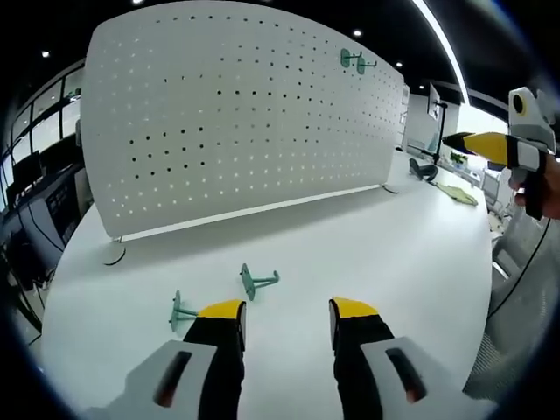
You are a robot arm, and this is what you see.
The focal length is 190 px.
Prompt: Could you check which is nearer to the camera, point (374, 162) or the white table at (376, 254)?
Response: The nearer one is the white table at (376, 254).

